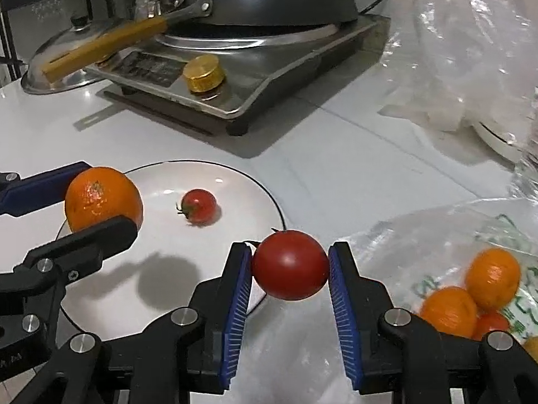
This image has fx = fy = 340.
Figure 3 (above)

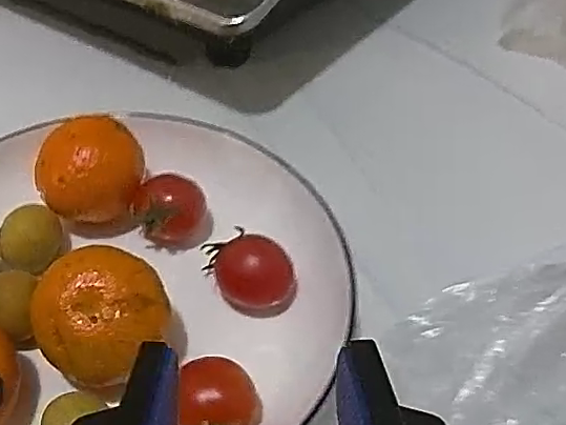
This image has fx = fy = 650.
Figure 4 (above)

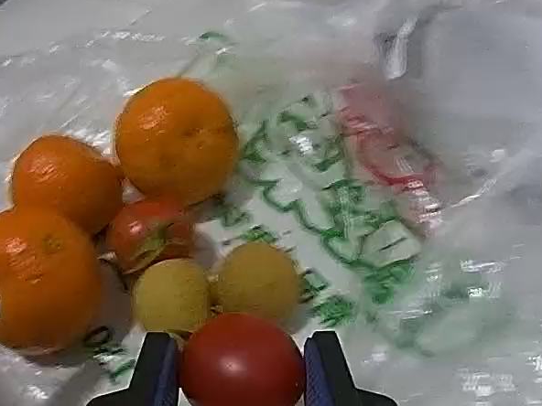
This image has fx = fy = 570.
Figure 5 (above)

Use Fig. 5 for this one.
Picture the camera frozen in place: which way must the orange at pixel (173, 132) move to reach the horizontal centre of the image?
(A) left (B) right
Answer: (B)
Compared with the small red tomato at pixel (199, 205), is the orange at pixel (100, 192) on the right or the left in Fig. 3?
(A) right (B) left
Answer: (B)
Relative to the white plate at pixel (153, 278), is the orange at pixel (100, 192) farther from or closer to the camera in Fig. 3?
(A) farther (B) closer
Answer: (B)
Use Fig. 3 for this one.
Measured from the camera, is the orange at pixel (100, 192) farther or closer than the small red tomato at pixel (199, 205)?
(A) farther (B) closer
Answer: (B)
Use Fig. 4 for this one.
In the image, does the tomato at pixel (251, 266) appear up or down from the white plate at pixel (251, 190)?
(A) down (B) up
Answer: (A)
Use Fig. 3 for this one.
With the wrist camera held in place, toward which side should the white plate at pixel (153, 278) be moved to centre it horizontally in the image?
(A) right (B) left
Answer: (A)
